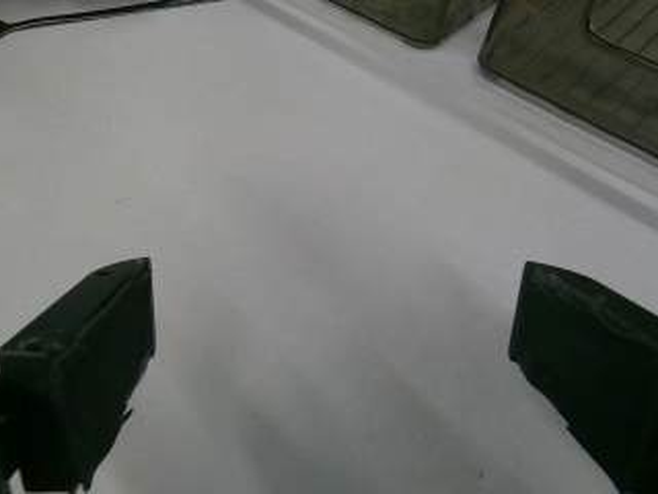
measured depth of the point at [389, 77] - 8.0 inches
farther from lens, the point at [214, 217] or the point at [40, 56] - The point at [40, 56]
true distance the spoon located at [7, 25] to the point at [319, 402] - 9.6 inches
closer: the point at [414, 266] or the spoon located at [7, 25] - The point at [414, 266]
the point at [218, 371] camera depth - 5.0 inches
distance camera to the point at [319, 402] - 4.8 inches
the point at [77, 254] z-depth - 5.7 inches
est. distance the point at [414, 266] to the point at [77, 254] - 4.5 inches
